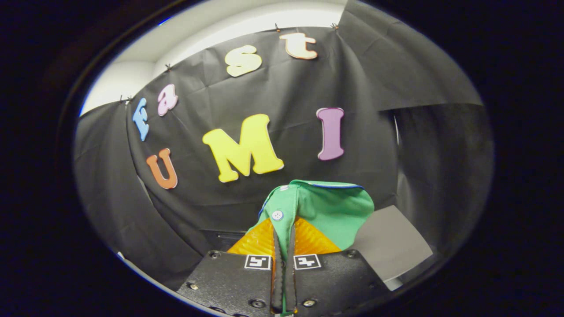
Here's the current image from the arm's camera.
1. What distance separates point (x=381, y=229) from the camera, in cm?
29.7cm.
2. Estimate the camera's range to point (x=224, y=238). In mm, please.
442mm.
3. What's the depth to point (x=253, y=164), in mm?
669mm.
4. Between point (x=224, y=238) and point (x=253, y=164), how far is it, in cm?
42.0cm.
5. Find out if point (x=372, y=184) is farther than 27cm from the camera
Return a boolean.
True
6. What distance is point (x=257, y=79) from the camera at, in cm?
55.9cm.
